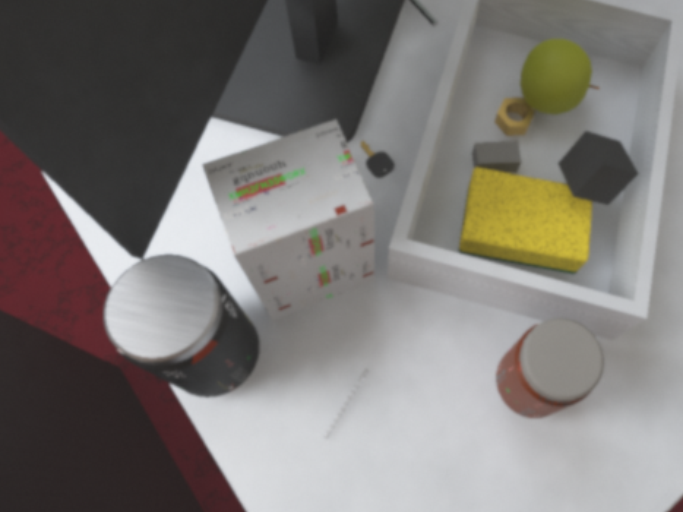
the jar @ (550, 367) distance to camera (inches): 16
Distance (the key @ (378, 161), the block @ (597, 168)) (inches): 8
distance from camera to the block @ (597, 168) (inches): 19
